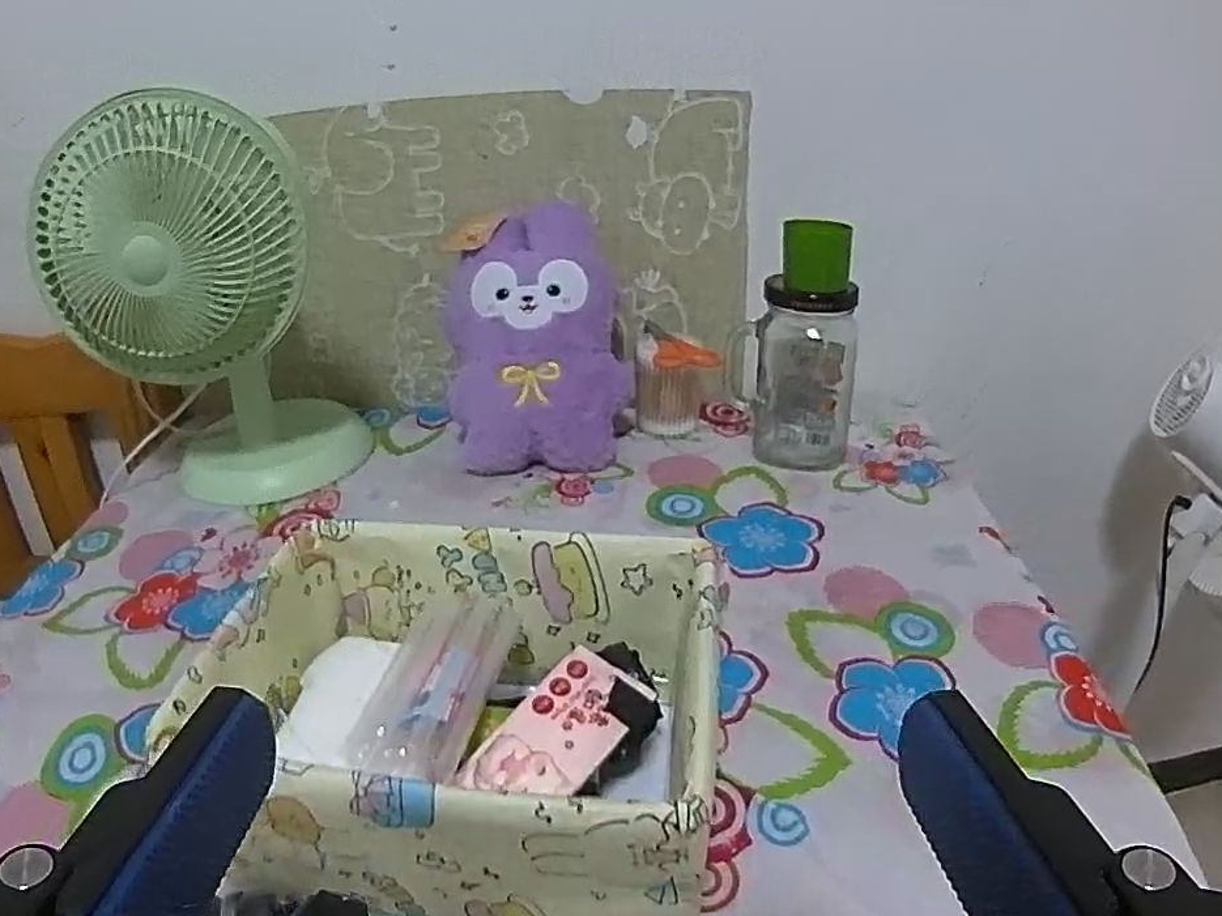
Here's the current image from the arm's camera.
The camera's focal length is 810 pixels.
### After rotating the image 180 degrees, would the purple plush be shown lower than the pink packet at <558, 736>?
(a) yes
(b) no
a

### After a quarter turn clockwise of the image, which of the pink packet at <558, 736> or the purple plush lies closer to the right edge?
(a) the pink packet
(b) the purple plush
b

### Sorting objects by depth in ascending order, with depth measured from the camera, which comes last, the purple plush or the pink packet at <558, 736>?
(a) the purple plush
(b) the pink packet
a

